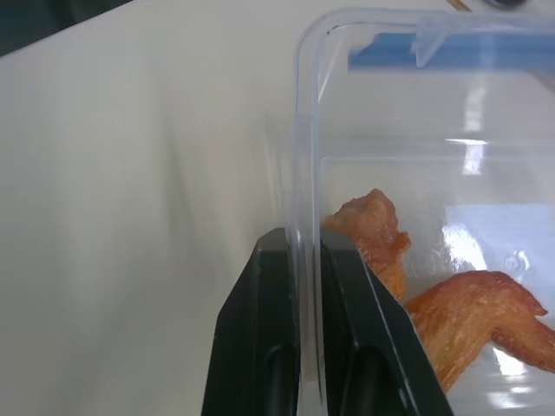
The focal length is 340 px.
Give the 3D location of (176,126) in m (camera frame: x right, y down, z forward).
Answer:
(-0.044, -0.036, 0.148)

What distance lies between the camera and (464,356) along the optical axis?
4.18 inches

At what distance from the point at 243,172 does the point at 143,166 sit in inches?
1.61

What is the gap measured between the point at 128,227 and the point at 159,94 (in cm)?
6.5

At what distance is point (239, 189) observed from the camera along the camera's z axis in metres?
0.14

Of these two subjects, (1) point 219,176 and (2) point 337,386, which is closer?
(2) point 337,386

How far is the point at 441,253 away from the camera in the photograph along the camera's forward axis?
0.13 meters

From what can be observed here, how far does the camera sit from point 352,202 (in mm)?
127

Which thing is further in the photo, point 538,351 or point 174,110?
point 174,110

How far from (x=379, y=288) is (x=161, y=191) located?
9.8 cm

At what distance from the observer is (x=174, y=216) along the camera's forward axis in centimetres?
13.2

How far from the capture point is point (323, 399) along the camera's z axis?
0.233 ft

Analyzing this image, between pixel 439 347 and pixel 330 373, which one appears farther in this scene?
pixel 439 347

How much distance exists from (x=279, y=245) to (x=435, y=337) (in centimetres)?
6.5

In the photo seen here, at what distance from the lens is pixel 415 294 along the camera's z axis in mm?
123

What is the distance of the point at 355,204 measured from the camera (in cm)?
12.5

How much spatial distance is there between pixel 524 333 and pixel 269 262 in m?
0.10

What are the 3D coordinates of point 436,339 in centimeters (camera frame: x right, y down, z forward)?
(4.9, 4.0, 10.5)

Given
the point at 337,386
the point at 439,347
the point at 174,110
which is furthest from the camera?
the point at 174,110

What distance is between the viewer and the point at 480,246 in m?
0.14

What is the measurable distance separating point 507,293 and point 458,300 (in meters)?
0.02

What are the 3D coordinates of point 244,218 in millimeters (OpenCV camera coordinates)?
(-13, 4, 136)

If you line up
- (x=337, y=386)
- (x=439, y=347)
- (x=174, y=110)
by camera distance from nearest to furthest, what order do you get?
(x=337, y=386) < (x=439, y=347) < (x=174, y=110)
